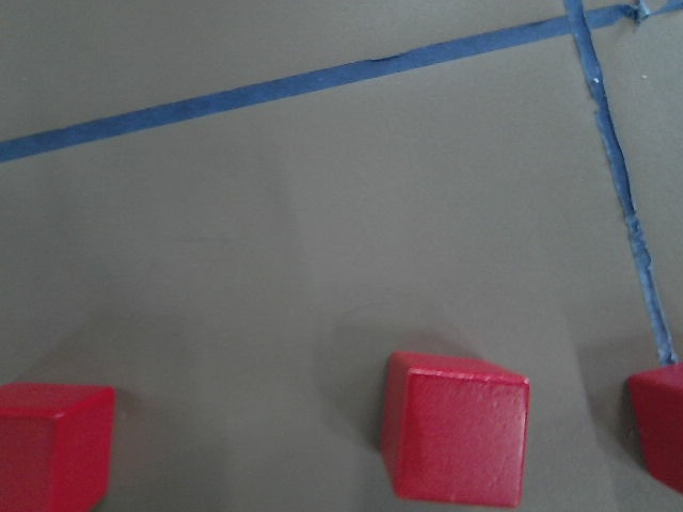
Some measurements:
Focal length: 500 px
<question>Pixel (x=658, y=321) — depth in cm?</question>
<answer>24.8</answer>
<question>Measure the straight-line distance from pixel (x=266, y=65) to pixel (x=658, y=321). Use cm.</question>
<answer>23.4</answer>
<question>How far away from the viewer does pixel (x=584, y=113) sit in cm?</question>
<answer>25.3</answer>
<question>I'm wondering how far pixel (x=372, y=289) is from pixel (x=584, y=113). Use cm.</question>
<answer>14.1</answer>
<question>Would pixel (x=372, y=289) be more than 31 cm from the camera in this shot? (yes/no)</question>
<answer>No</answer>
